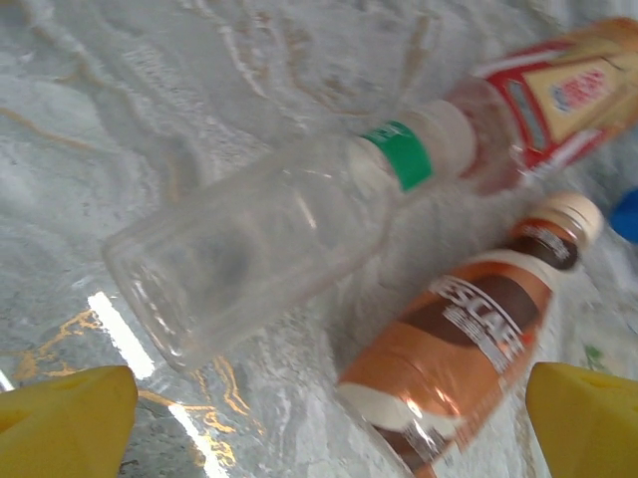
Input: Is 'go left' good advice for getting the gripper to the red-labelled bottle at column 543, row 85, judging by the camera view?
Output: no
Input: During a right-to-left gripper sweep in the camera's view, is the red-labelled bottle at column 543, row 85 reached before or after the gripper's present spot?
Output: before
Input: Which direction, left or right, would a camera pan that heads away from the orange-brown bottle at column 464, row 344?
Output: left
